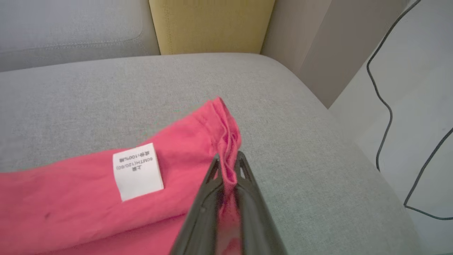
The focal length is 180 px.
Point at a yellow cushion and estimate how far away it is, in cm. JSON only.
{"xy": [208, 26], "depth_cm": 41.8}
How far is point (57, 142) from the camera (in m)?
0.201
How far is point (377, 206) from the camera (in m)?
0.200
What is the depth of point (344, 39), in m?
0.393
